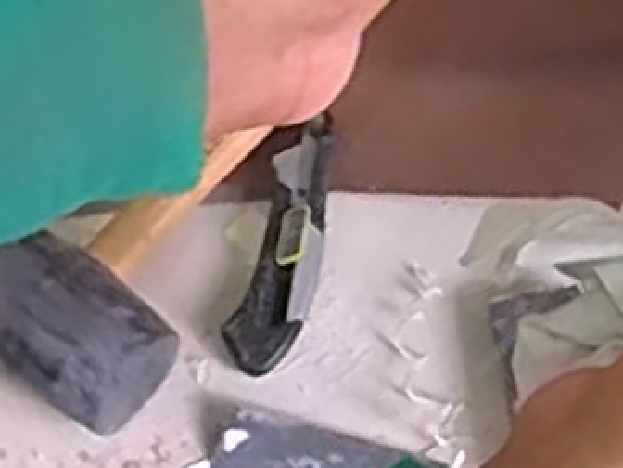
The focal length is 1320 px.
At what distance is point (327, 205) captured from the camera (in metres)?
0.71

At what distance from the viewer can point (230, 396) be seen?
675 mm

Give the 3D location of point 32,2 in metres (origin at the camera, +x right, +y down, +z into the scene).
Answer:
(-0.059, -0.049, 0.277)

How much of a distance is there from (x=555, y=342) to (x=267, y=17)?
0.15 meters

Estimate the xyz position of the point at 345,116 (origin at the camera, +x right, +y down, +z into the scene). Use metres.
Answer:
(0.019, -0.065, 0.731)

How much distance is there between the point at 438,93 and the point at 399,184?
0.06 metres

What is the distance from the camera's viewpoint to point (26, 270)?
626 mm

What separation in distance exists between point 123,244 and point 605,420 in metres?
0.38

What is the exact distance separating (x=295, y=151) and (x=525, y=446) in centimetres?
38.4

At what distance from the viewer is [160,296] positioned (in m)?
0.70

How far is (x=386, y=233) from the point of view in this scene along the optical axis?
2.346ft

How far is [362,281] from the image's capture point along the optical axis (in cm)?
70.6

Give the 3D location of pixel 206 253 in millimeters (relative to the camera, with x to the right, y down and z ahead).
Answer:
(-57, 11, 714)

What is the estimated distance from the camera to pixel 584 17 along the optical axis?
74.6 centimetres

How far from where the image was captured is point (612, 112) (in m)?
0.73

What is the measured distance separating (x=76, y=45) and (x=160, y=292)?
425 mm

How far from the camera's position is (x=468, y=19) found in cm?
75.5
